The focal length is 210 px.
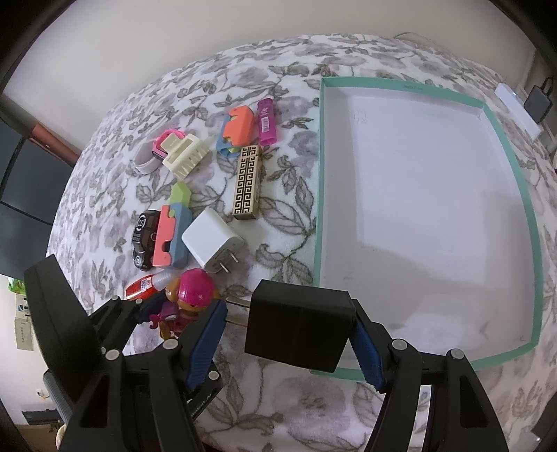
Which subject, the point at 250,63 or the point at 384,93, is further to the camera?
the point at 250,63

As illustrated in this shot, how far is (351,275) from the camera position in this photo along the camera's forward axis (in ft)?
0.531

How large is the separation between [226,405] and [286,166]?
0.244 meters

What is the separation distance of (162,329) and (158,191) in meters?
0.182

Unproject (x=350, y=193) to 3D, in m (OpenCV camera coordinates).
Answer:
(0.060, -0.045, 0.178)

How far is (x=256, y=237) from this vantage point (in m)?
0.193

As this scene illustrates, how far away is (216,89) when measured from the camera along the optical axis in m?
0.285

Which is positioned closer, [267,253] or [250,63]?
[267,253]

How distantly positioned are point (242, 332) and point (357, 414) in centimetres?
12.6

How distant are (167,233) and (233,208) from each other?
3.08 inches

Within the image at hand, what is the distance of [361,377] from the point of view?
11.8cm

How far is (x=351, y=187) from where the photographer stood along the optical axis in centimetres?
18.0

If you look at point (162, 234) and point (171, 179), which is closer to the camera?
point (162, 234)

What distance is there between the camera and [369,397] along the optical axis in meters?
0.131

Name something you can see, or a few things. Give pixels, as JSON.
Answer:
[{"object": "teal tray", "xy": [501, 138]}]

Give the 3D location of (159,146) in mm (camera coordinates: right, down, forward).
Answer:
(-170, -137, 240)

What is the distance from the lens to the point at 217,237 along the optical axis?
0.569 ft

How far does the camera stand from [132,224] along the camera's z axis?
0.812 ft
